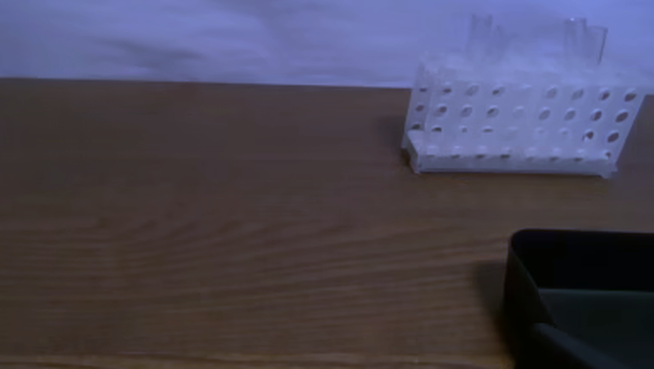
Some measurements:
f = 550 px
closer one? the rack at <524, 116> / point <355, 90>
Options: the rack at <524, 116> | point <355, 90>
the rack at <524, 116>
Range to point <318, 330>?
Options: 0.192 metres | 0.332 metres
0.332 metres
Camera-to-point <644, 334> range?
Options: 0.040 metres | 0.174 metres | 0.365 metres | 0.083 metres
0.365 metres
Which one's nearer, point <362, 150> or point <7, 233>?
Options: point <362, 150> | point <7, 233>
point <7, 233>
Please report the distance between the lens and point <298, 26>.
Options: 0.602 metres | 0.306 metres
0.602 metres
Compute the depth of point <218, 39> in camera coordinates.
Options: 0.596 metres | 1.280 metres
0.596 metres
